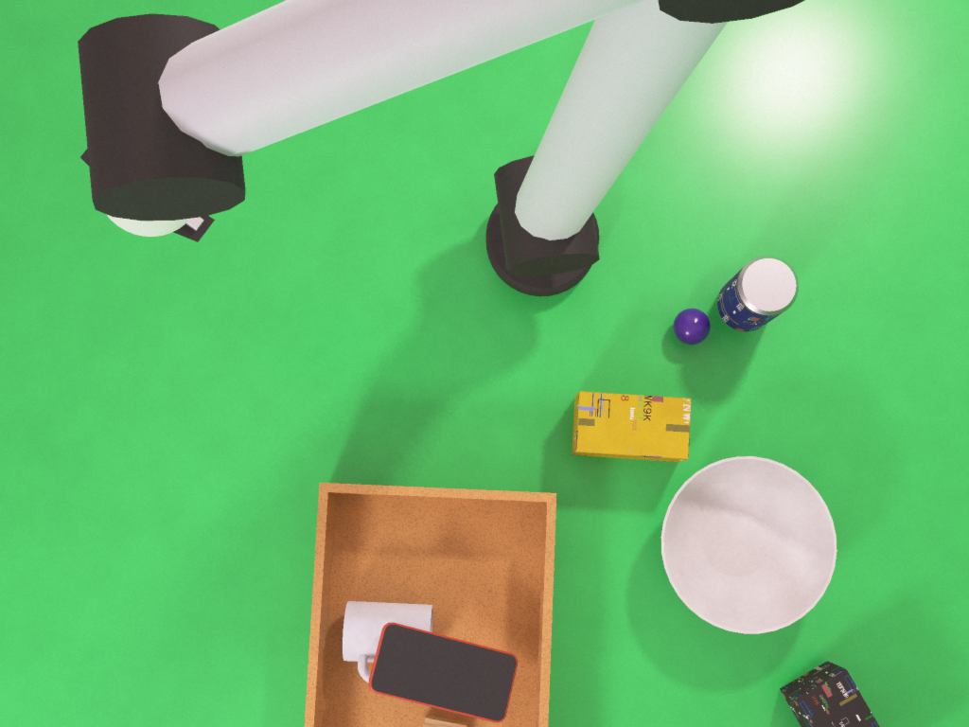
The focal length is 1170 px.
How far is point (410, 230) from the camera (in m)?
1.397
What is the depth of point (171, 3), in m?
1.434
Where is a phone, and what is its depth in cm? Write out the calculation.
Position in the image: (443, 672)
Edge pixels: (375, 655), (511, 689)
Size in the image = sqrt((511 - 375)^2 + (689 - 655)^2) = 140 px
True size: about 15.5 cm
Depth = focal length * true size / size in the image = 1170 * 15.5 / 140 = 129.5 cm
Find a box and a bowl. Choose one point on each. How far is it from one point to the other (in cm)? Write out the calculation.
Box: at (631, 426), depth: about 129.7 cm
Bowl: at (748, 544), depth: about 134.5 cm
Gap in the image plane: about 19.7 cm
Depth gap = 134.5 - 129.7 = 4.8 cm
Total distance = sqrt(gap in the image plane^2 + depth gap^2) = sqrt(19.7^2 + 4.8^2) = 20.3 cm
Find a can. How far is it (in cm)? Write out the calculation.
Position in the image: (758, 293)
Edge pixels: (737, 272), (778, 315)
Size in the image = sqrt((778 - 737)^2 + (315 - 272)^2) = 59 px
True size: about 6.4 cm
Depth = focal length * true size / size in the image = 1170 * 6.4 / 59 = 126.9 cm
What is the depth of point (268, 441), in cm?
136.6
